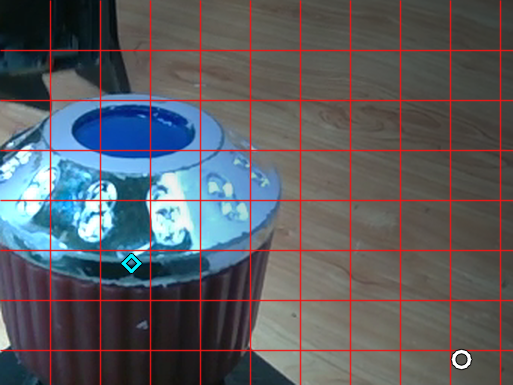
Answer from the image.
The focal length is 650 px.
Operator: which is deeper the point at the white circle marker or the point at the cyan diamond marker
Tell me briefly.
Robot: The point at the white circle marker lies farther out.
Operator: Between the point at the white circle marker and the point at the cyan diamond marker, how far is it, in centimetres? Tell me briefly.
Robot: roughly 37.4 centimeters
